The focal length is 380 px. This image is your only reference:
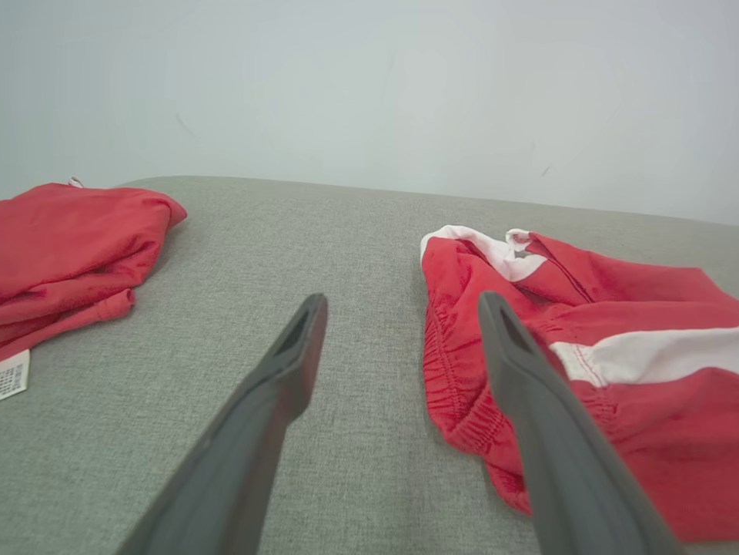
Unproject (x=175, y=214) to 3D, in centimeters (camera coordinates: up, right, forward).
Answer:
(5.4, -16.6, 33.5)

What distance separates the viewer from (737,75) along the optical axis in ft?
1.698

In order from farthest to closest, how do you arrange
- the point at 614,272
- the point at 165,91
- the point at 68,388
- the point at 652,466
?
the point at 165,91 → the point at 614,272 → the point at 68,388 → the point at 652,466

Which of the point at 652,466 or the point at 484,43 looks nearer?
the point at 652,466

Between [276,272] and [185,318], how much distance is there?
7.2 centimetres

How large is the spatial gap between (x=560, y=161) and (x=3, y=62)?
35.62 inches

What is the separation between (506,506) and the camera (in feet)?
0.537

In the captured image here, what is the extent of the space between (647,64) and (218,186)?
0.636m

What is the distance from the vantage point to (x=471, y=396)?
0.184 m

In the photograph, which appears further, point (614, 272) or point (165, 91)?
point (165, 91)

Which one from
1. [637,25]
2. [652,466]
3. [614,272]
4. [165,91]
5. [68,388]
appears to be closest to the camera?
[652,466]

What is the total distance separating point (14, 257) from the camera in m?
0.258

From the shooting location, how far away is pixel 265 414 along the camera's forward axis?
7.3 cm

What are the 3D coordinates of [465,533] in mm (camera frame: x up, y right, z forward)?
(-114, 43, 156)

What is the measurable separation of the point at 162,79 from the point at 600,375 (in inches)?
27.73

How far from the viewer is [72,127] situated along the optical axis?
2.123ft

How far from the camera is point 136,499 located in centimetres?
16.6

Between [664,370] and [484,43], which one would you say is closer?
[664,370]

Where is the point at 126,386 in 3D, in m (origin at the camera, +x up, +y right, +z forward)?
(-0.060, -0.134, 0.210)

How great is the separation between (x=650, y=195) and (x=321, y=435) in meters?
0.713

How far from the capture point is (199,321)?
0.819 ft

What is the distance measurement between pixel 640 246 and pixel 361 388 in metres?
0.340

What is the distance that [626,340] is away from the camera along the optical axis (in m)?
0.161
